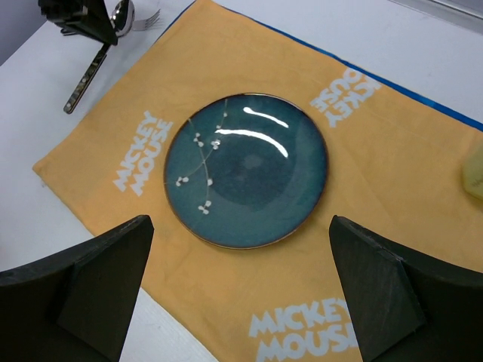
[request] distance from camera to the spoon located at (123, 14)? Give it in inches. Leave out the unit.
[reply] 19.3
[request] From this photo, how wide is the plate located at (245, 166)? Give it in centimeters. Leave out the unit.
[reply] 20.8
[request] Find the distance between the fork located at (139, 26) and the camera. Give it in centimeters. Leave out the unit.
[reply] 52.6
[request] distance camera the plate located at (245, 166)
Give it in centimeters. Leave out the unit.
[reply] 39.6
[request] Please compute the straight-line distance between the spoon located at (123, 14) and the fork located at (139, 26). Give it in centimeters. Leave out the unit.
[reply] 4.0
